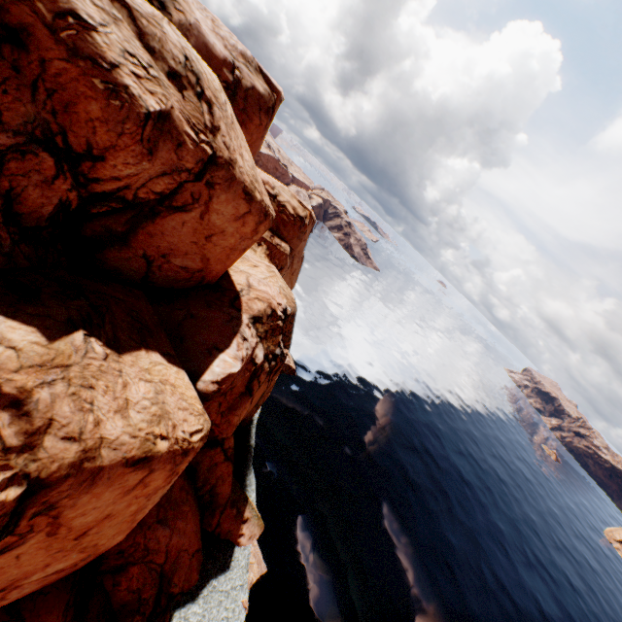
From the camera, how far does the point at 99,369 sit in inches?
480

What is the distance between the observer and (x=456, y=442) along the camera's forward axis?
71312mm

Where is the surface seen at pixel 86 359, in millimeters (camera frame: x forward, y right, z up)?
(11805, -8540, -1826)

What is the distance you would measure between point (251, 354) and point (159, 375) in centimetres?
864

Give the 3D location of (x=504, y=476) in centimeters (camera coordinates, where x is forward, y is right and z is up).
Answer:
(7600, 4738, -4049)

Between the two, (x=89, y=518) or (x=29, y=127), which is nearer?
(x=29, y=127)

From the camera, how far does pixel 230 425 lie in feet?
74.9

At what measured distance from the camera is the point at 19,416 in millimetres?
9391

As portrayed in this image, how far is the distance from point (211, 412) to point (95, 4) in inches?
812

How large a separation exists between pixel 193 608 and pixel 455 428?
71975mm

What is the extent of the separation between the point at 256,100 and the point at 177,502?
29137 mm

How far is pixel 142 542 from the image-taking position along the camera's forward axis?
57.7 ft

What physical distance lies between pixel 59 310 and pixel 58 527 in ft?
26.2

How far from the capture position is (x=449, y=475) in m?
58.5

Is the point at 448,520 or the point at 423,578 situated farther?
the point at 448,520

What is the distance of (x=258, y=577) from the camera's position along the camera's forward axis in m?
25.4

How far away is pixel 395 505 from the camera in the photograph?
42812 millimetres

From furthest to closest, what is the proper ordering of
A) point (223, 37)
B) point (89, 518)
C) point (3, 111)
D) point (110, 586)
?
point (223, 37) > point (110, 586) > point (89, 518) > point (3, 111)

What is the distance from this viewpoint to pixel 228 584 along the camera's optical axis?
2348 centimetres

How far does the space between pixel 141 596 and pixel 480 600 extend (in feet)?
149

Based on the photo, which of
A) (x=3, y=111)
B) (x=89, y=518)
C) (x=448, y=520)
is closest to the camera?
(x=3, y=111)

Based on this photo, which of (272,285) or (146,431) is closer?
(146,431)

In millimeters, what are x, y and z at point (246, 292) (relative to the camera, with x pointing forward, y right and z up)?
(25641, -5328, 1562)
